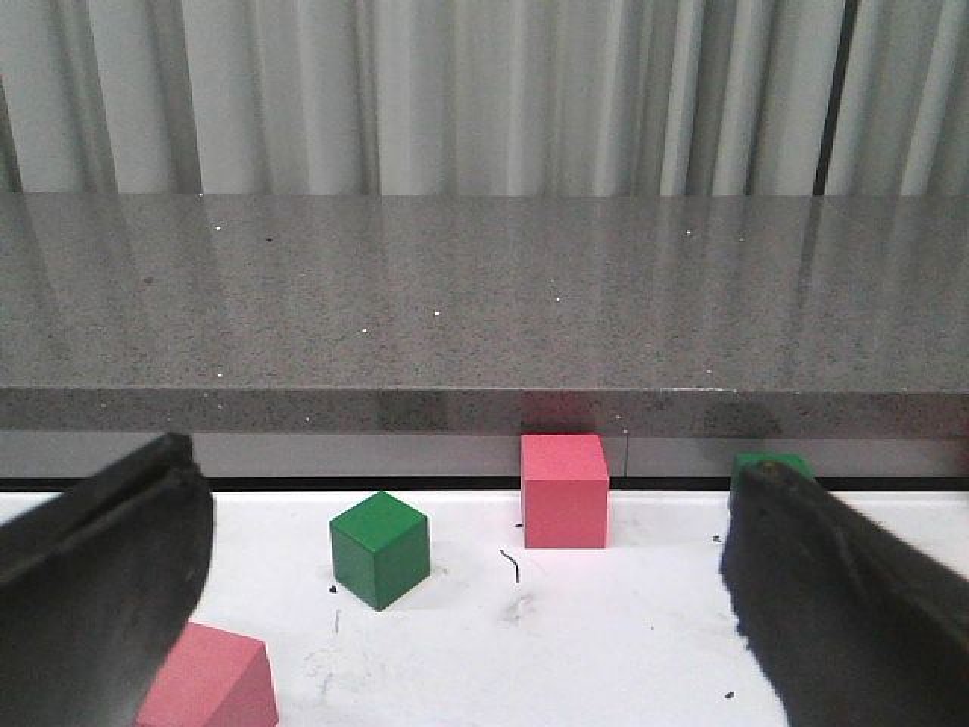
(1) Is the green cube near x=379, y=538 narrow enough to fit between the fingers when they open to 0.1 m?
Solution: yes
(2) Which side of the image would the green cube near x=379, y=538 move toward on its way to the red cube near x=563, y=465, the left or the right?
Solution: right
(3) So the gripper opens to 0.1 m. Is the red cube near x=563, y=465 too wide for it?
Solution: no
